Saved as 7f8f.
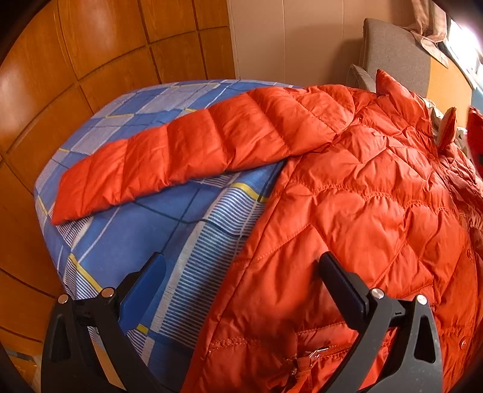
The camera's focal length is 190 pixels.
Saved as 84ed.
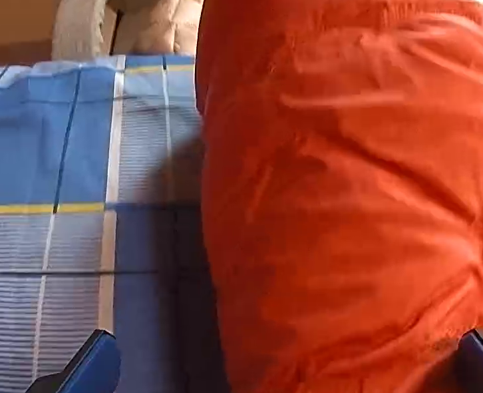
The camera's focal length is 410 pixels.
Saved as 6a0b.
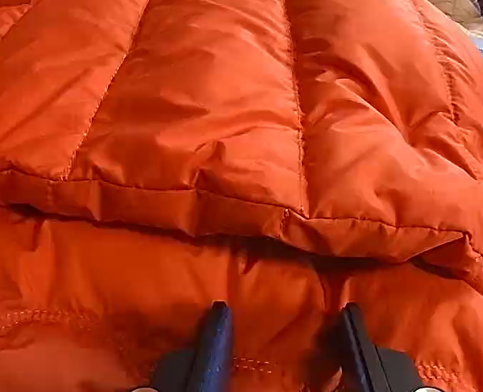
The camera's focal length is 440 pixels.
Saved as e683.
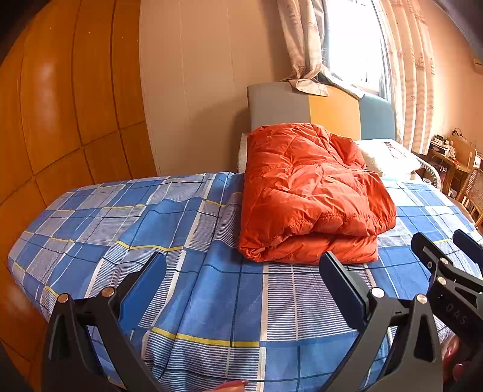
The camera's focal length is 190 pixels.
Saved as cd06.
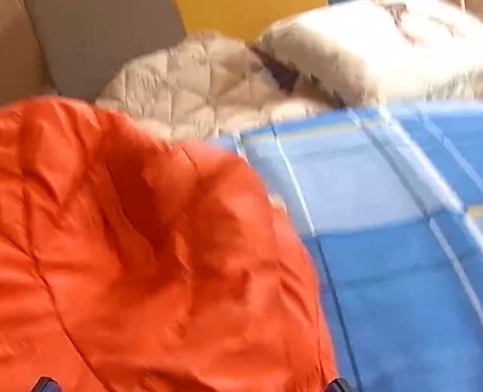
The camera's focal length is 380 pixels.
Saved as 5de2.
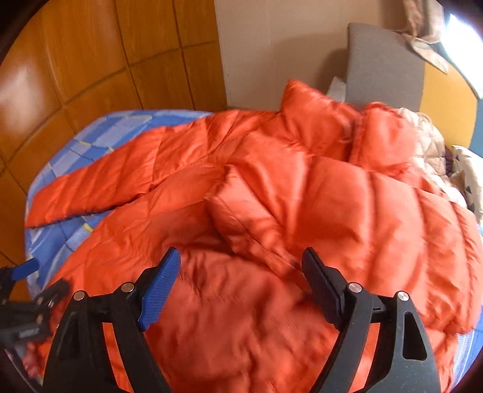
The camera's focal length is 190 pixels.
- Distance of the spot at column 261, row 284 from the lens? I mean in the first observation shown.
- Around 105 millimeters.
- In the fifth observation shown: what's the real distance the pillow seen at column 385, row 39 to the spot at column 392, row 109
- Around 288 millimeters.
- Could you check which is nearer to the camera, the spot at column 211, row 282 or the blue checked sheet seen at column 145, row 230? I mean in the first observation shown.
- The spot at column 211, row 282.
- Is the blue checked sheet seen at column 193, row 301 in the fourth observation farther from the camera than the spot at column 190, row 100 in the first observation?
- No.
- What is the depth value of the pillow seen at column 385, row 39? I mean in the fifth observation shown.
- Around 620 millimeters.
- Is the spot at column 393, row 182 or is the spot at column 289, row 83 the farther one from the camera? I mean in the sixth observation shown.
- The spot at column 289, row 83.
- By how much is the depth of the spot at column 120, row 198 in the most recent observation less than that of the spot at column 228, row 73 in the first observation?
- 931 millimeters.
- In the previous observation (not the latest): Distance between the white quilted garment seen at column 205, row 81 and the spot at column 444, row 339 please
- Around 698 millimeters.
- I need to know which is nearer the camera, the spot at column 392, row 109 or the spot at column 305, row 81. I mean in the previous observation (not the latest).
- The spot at column 392, row 109.
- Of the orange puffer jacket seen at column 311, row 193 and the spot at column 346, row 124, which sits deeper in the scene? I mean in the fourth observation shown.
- The spot at column 346, row 124.
